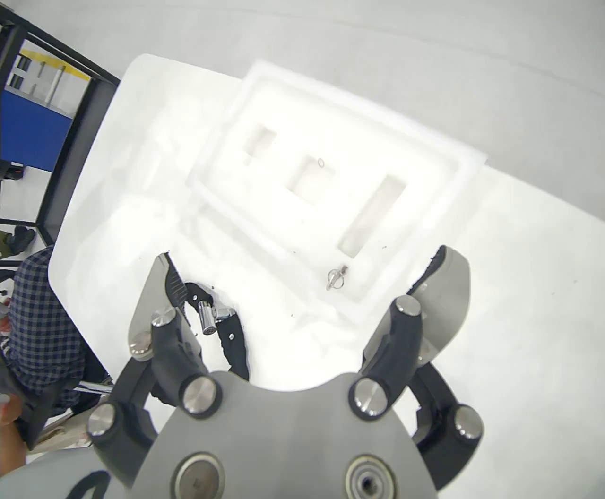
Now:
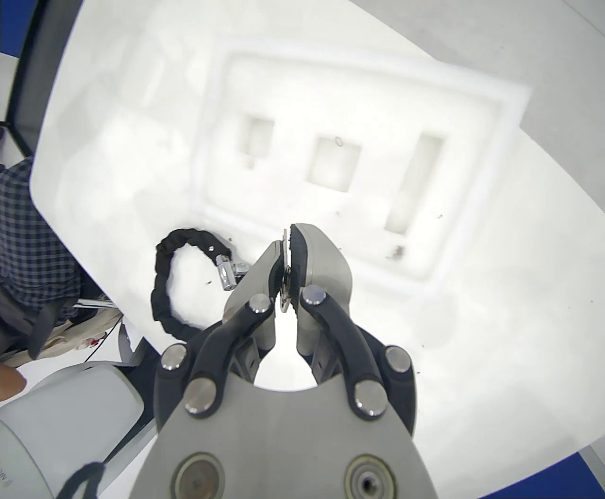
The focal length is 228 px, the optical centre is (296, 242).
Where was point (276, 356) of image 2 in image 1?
hidden
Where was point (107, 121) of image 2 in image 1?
[116, 205]
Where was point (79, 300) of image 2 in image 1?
[81, 383]
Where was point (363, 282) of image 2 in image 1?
[335, 307]
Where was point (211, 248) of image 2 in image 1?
[194, 297]
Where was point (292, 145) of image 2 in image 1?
[251, 194]
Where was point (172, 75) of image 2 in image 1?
[166, 164]
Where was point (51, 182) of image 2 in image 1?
[66, 262]
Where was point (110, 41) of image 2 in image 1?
[122, 147]
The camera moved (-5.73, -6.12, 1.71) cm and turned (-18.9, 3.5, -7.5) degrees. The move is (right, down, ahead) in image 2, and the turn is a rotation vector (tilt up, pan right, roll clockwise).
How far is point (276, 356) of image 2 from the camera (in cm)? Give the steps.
Match in image 1: hidden, so can't triangulate
Depth ≈ 34.7 cm
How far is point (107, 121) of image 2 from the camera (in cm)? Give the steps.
Match in image 1: (116, 205)
Lens distortion: too large to triangulate
Depth ≈ 35.2 cm
